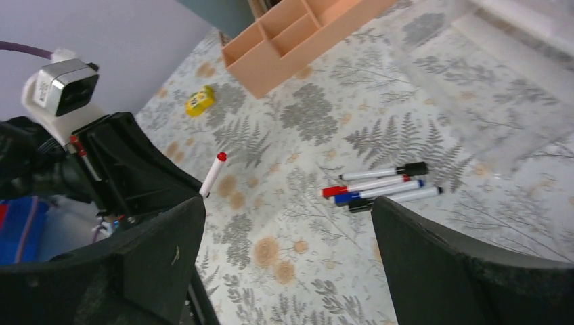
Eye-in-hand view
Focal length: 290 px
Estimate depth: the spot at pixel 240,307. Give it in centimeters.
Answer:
~38.4 centimeters
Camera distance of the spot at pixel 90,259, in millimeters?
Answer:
~70 millimeters
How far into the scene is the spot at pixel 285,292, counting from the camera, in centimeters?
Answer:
~36.1 centimeters
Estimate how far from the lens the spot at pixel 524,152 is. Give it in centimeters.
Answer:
~29.0 centimeters
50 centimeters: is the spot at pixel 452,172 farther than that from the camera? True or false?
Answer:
False
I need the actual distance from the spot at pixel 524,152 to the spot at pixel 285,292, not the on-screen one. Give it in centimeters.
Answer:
~30.3 centimeters
